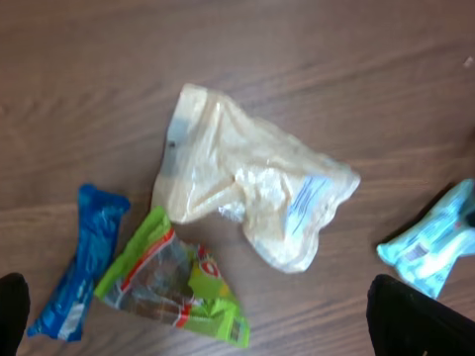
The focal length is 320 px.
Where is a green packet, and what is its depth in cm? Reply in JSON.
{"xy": [162, 283], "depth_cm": 31.7}
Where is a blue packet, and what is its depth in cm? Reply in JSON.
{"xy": [103, 207], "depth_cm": 34.3}
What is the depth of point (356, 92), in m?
0.377
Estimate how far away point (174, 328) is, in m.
0.378
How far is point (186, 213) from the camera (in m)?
0.330
